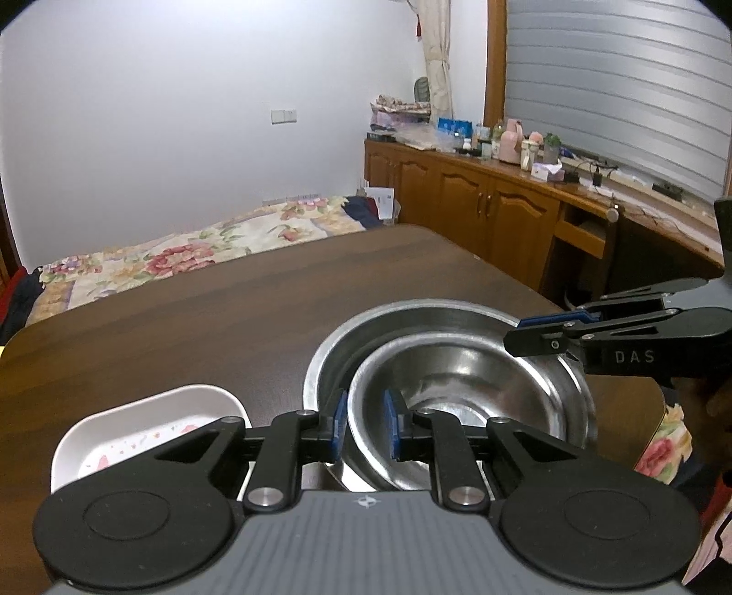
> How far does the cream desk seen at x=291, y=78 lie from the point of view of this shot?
not in the image
> Is pixel x=297, y=67 less than 3.8 m out from the lens? Yes or no?
yes
> Please give distance of pixel x=439, y=166 from pixel x=561, y=149.
around 0.66 m
> Let me know the depth of the dark wooden desk seen at x=206, y=321.
around 0.32 m
